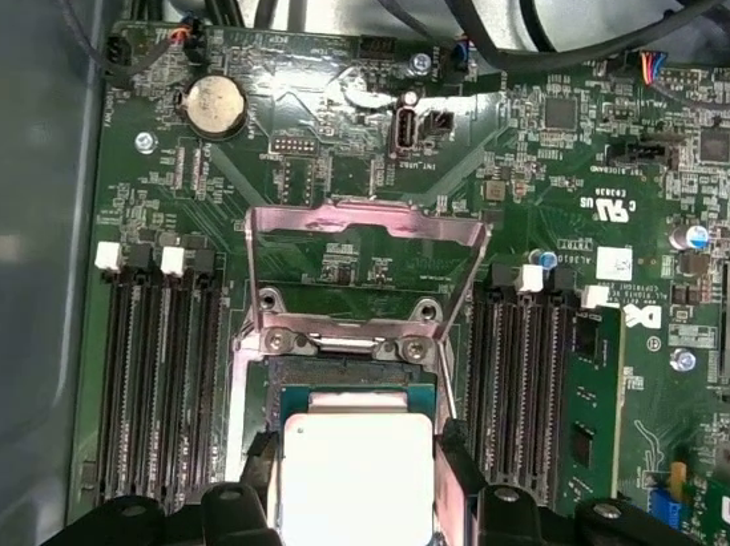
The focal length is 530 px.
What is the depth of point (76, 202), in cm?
17.6
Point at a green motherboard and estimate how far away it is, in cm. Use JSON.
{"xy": [587, 174], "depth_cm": 18.9}
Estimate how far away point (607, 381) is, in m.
0.16
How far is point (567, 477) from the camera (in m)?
0.17
